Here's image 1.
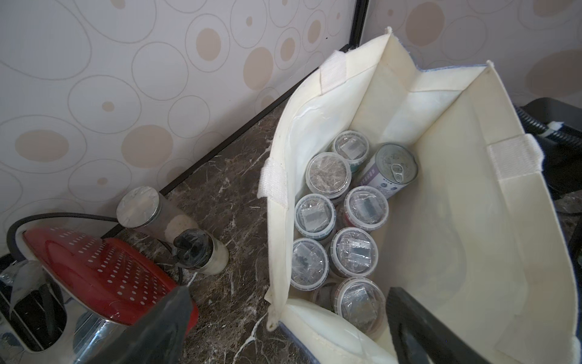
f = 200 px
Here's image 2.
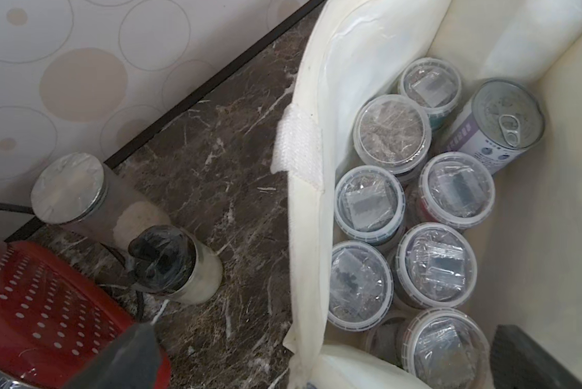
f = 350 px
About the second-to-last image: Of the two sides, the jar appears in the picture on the left.
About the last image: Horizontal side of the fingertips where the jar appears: left
